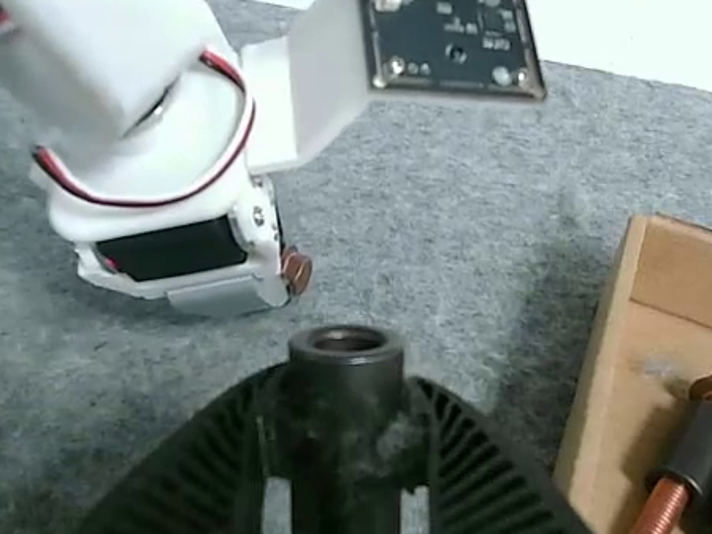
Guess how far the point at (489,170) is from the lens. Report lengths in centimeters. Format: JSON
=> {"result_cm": 33.8}
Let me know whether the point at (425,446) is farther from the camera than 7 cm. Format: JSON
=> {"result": true}
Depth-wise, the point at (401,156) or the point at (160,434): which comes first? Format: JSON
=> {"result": "point at (160,434)"}
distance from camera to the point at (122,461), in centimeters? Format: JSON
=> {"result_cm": 20.7}
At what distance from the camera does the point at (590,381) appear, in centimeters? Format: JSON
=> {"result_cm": 20.2}
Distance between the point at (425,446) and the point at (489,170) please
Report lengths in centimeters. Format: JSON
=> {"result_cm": 24.4}
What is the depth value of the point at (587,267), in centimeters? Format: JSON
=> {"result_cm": 29.5}
